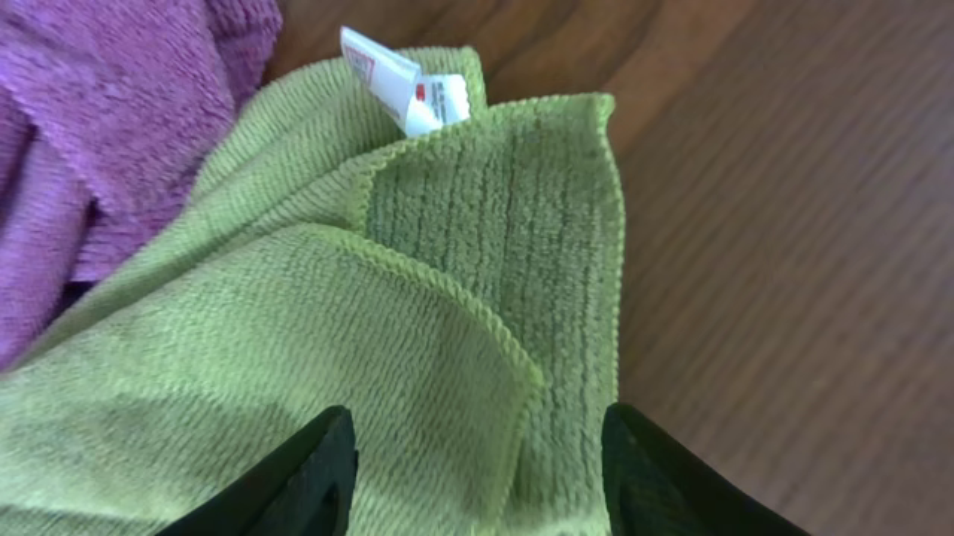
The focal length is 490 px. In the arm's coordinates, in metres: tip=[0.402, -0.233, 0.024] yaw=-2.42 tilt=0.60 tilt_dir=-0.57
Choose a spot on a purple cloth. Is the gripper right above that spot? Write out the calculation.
Purple cloth: pixel (130, 73)
Spot straight below the gripper: (479, 434)
Offset right in the image ≈ -0.087 m
Offset up in the image ≈ 0.084 m
Image right, in the arm's axes = (cos(yaw), sin(yaw)) = (cos(-2.42), sin(-2.42)) = (-0.751, -0.661)
Image up, in the arm's axes = (-sin(yaw), cos(yaw)) = (0.661, -0.751)
Move = offset right × image right + offset up × image up = -0.087 × (-0.751, -0.661) + 0.084 × (0.661, -0.751) = (0.121, -0.006) m
Goal = tip + move = (0.402, -0.233) + (0.121, -0.006) = (0.523, -0.239) m
Length of the move = √(0.121² + (-0.006)²) = 0.121 m
Lined up (within 0.02 m)? 0.121 ≥ 0.02, so no
